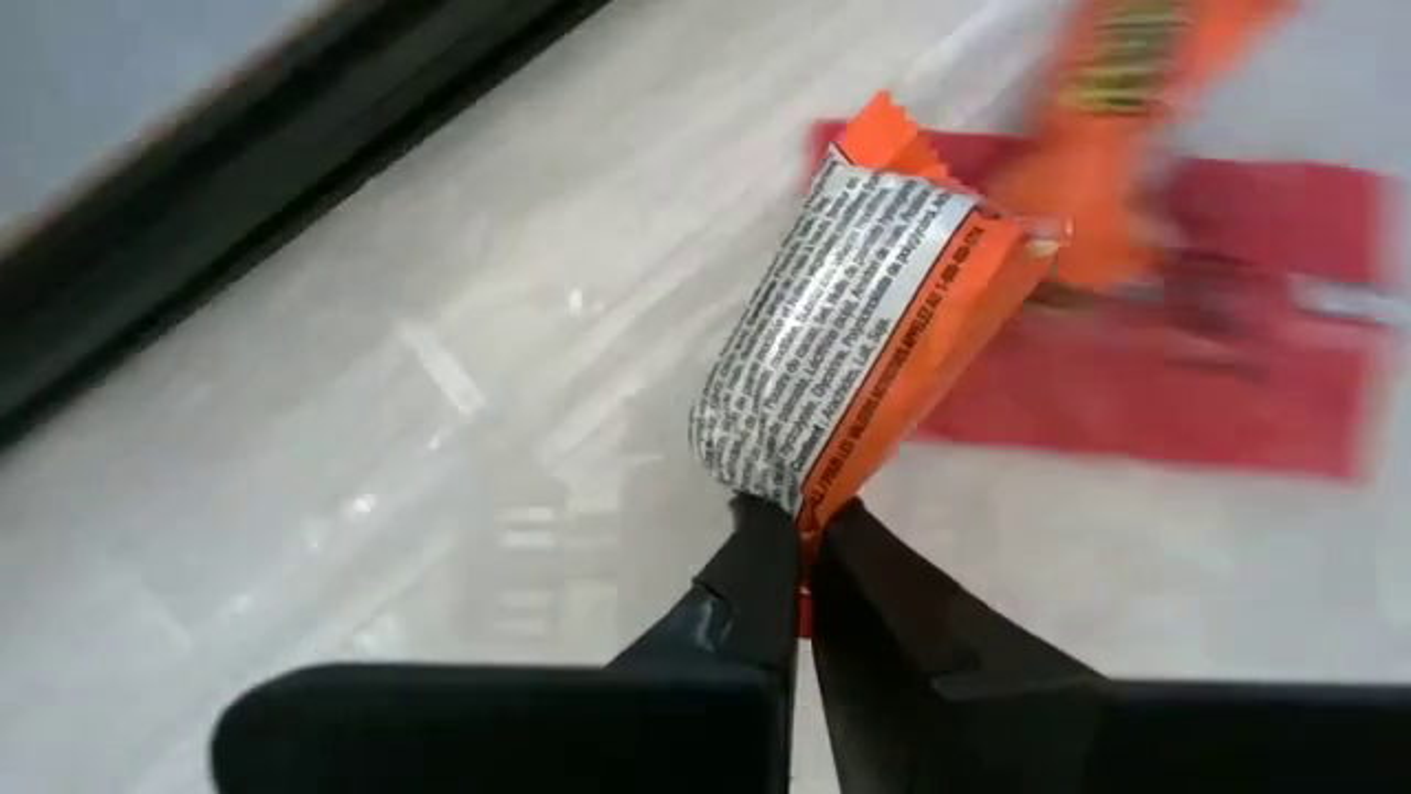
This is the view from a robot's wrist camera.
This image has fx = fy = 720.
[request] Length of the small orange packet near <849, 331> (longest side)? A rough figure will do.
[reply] 5 cm.
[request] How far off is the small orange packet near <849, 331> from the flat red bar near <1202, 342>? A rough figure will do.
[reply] 8 cm.
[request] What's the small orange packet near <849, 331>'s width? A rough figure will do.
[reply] 3 cm.
